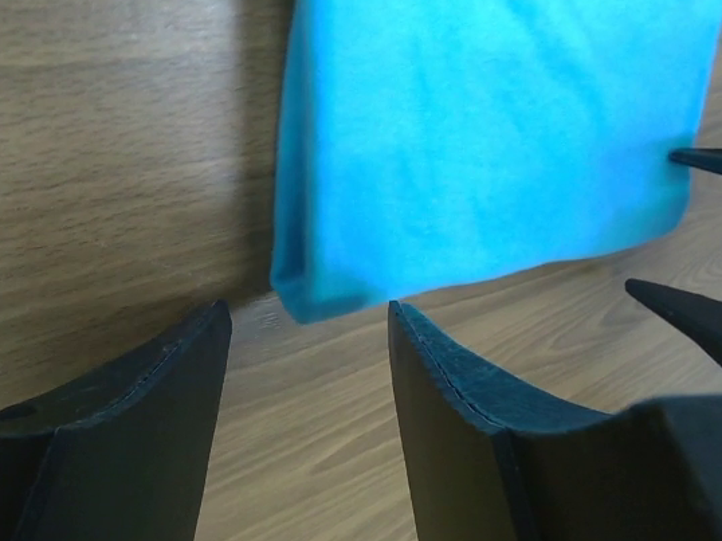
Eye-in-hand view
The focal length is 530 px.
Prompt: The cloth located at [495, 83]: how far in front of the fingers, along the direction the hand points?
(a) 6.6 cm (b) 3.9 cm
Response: (a)

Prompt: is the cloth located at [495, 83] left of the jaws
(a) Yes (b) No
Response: (b)

